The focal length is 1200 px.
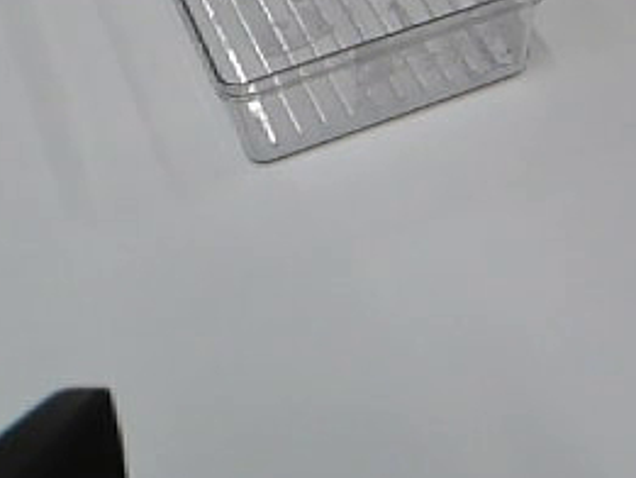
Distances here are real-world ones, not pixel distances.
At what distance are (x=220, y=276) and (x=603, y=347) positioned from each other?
0.14 m

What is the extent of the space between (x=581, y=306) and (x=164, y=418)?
147 millimetres

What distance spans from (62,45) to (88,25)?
15 mm

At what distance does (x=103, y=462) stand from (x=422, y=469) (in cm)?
28.3

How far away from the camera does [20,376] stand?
0.43 metres

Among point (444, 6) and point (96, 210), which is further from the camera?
point (444, 6)

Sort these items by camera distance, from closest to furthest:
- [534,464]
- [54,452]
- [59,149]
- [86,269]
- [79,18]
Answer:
[54,452]
[534,464]
[86,269]
[59,149]
[79,18]

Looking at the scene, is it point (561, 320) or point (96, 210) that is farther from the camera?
point (96, 210)

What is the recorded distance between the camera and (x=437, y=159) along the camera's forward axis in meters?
0.47

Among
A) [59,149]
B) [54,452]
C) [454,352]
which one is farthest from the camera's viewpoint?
[59,149]

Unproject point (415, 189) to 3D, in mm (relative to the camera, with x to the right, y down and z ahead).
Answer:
(37, -19, 459)

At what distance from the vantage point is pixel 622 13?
19.93 inches

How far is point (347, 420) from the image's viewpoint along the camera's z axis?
0.40m

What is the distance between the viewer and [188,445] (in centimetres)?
40.5

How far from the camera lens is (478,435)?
39.5 centimetres

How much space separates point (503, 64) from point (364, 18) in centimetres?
7.0

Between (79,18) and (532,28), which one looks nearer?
(532,28)

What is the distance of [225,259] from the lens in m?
0.45

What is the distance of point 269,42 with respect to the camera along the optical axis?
0.52 m

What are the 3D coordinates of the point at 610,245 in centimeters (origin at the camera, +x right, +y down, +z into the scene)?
(10.7, 0.3, 43.4)

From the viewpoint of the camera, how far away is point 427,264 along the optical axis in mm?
438

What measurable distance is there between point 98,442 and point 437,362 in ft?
1.00

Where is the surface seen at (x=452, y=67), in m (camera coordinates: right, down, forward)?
(0.053, -0.068, 0.474)
